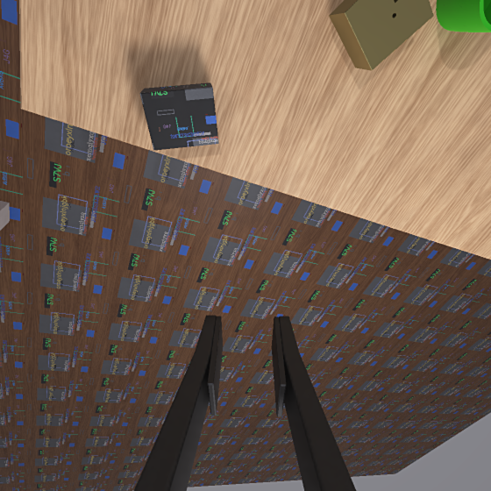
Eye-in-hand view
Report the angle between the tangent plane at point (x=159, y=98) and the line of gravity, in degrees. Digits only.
90

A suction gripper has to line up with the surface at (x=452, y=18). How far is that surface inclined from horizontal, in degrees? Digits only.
88

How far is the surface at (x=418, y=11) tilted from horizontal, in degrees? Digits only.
0

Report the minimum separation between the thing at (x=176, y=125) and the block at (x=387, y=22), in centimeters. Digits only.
15.5

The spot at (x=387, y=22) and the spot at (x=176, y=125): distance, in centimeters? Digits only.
25.5

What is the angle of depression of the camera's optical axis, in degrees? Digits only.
53

